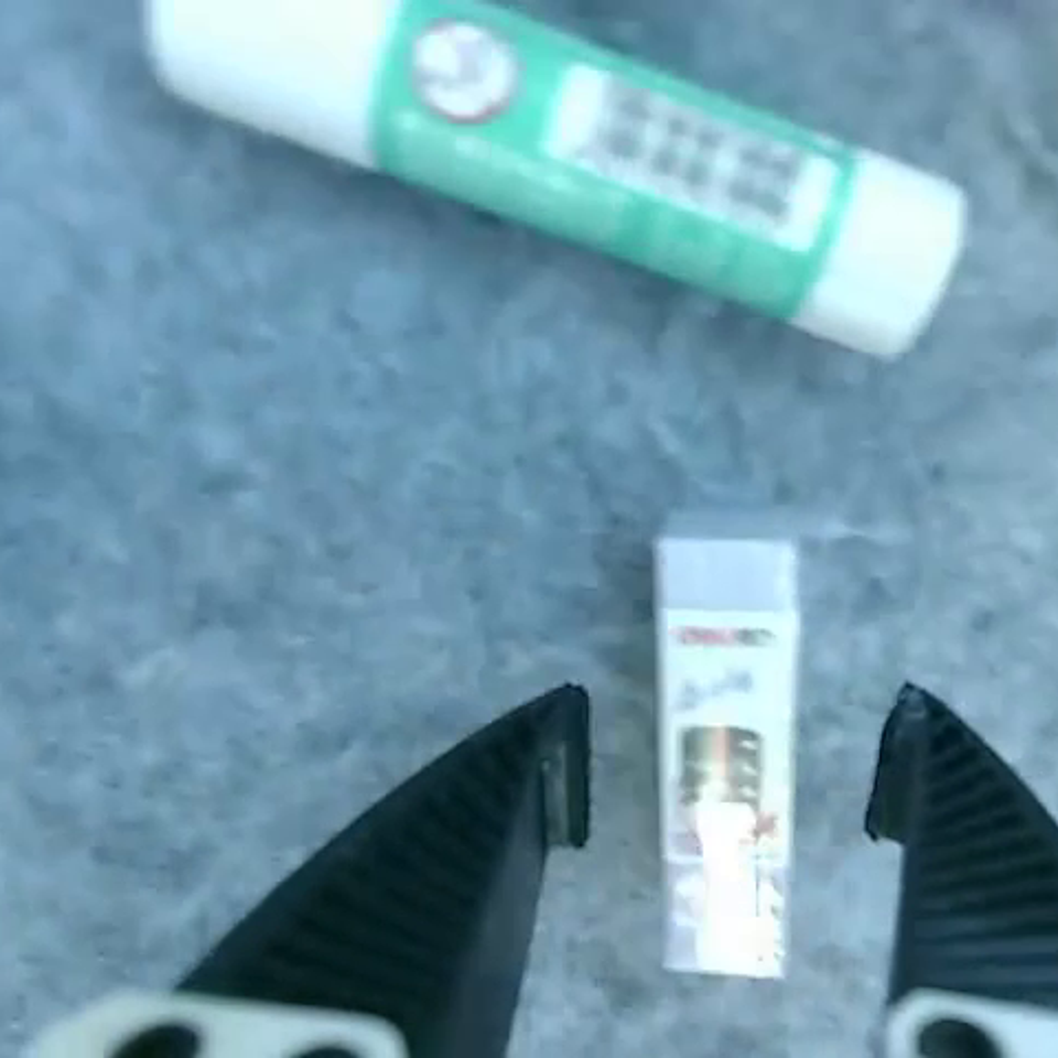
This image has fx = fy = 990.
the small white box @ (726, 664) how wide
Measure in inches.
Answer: 0.6 in.
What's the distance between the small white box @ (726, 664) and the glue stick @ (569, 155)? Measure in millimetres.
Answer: 58 mm.
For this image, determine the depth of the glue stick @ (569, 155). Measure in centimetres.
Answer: 10.1 cm.
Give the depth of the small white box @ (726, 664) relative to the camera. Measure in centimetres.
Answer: 11.6 cm.
